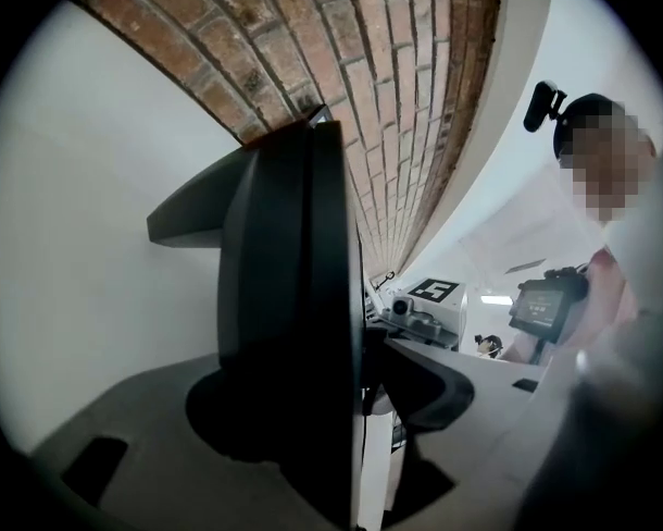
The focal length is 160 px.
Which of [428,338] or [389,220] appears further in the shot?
[389,220]

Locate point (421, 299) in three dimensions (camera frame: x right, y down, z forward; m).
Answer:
(0.111, 0.043, 0.187)

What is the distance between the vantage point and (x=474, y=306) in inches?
118.23

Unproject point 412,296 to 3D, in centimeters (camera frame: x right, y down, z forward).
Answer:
(10.7, 4.2, 20.3)

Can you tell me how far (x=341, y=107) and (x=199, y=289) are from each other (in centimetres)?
42.8

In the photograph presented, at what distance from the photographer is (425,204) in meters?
0.899

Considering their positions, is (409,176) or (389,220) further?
(389,220)

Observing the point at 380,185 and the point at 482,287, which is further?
the point at 482,287

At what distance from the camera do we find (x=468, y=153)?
0.466m

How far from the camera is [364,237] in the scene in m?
1.012

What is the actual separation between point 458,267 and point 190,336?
3839 mm

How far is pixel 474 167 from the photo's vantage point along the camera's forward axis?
0.475 meters

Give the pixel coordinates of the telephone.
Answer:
(294, 311)

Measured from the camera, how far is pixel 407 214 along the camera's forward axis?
3.117ft

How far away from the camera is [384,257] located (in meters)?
1.761

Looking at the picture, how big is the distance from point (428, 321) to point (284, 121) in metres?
0.411

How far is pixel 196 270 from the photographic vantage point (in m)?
0.186

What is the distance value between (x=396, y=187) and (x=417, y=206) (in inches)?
14.11
